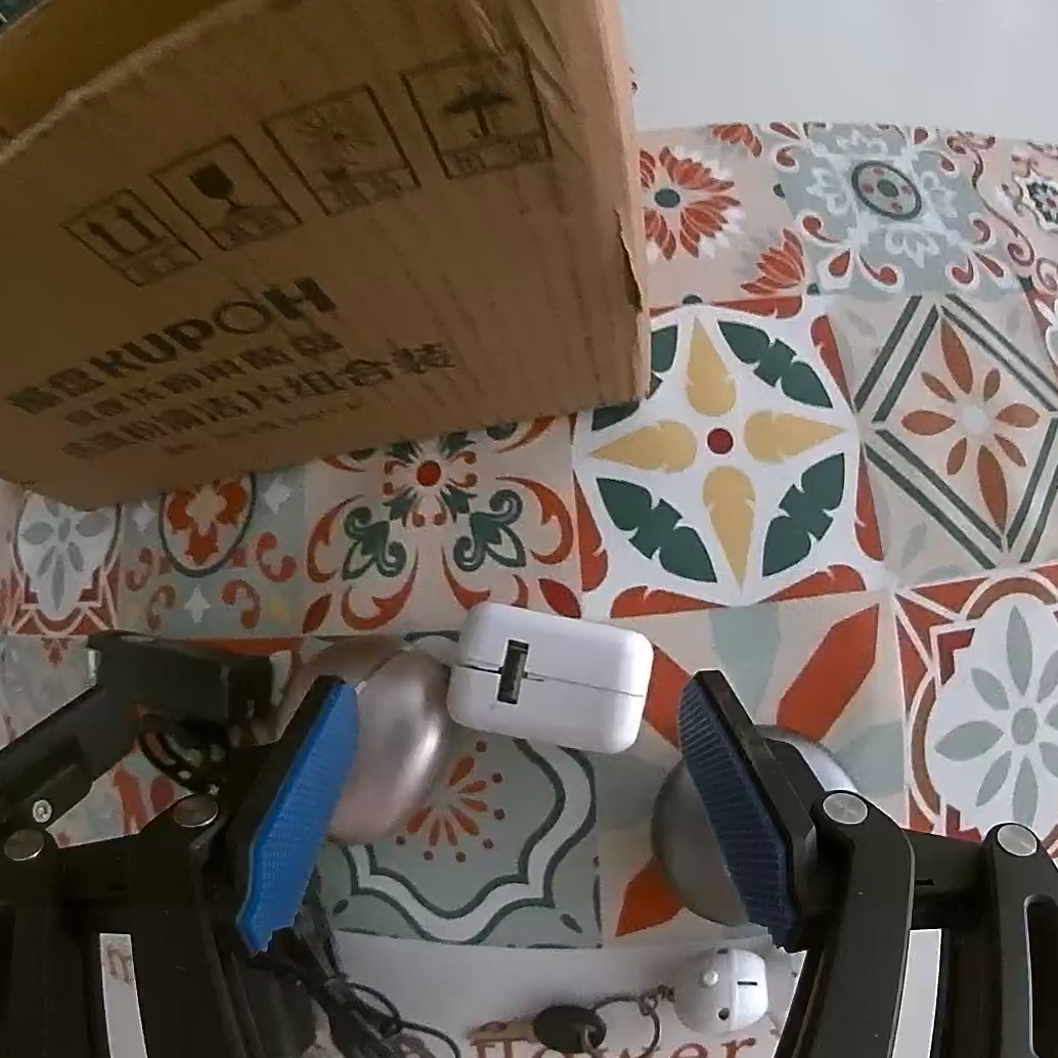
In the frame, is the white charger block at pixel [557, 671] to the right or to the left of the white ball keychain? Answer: left
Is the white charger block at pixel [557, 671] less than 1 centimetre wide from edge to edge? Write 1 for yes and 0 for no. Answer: 0
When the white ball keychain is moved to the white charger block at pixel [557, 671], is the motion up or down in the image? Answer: up
